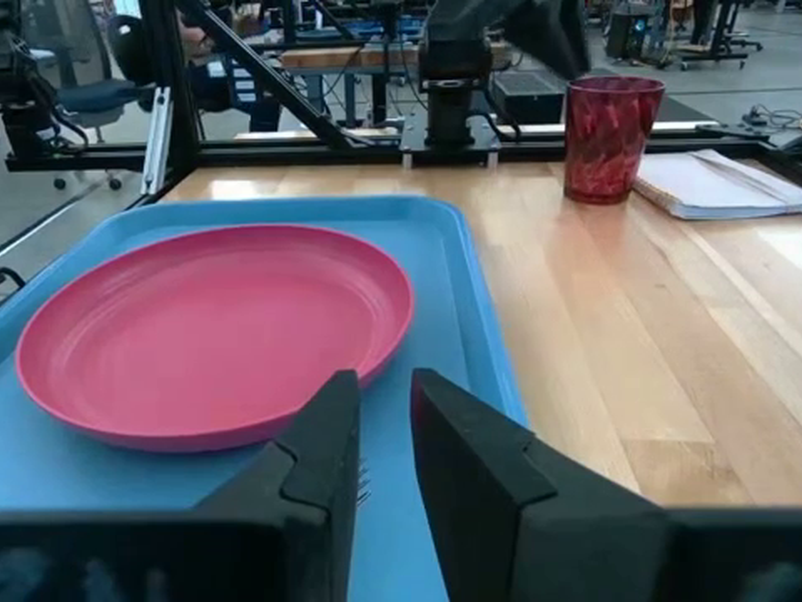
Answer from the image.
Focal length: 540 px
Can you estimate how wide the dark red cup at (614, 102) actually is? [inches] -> Maybe 2.9 in.
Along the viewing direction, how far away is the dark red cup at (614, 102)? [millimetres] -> 505 mm, roughly.
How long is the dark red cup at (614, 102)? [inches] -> Roughly 4.8 in at its longest.
